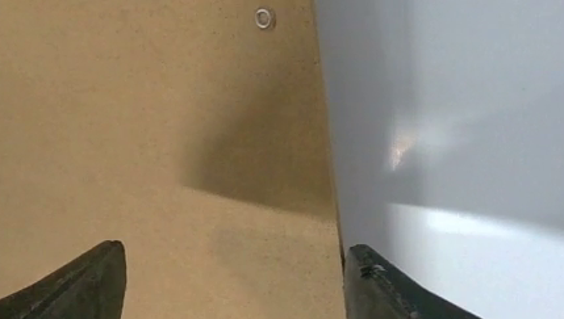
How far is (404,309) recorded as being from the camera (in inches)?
3.75

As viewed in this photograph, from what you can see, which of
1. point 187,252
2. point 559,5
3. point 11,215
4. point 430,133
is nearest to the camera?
point 559,5

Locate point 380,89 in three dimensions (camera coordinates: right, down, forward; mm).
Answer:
(27, -19, 162)

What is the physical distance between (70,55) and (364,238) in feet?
0.381

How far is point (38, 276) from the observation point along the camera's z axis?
25.3cm

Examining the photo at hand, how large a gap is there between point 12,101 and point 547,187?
185 mm

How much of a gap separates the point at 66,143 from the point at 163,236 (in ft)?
0.166

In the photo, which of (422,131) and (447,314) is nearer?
(447,314)

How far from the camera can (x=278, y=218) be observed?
7.23 inches

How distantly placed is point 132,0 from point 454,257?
4.92 inches

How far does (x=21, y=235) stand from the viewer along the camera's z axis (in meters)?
0.246

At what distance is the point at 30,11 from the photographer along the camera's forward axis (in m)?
0.191

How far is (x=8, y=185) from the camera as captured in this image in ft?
0.773

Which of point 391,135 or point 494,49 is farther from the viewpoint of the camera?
point 391,135

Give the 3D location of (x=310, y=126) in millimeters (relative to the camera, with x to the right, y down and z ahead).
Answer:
(8, -9, 165)

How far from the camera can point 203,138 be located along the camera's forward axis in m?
0.182

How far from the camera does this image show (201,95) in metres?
0.176

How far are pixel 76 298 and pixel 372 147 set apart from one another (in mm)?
96

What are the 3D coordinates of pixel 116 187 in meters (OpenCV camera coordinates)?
(-0.062, 0.010, 0.209)

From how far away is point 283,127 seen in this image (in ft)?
0.554

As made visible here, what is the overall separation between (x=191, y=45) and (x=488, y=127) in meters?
0.087

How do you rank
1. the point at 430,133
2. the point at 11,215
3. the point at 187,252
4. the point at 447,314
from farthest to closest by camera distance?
1. the point at 11,215
2. the point at 187,252
3. the point at 430,133
4. the point at 447,314
